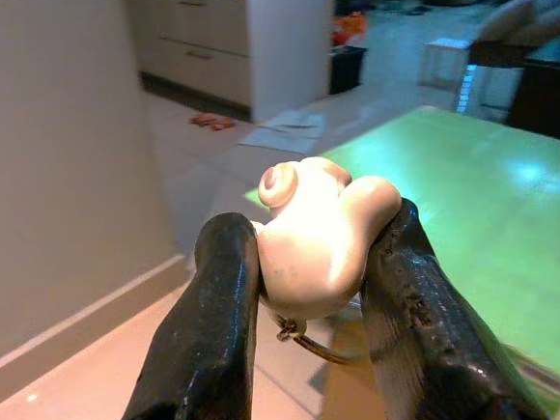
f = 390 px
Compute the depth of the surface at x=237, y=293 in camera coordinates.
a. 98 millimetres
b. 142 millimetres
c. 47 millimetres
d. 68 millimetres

d

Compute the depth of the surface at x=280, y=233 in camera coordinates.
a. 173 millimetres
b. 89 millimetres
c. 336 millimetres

b

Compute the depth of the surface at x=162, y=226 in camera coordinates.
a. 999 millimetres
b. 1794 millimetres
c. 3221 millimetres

a

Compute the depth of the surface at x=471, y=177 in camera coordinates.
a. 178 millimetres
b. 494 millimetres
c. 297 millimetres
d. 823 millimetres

b

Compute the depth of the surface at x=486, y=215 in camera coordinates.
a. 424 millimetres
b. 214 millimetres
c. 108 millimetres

a

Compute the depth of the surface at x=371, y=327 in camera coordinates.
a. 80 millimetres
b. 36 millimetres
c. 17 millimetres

a

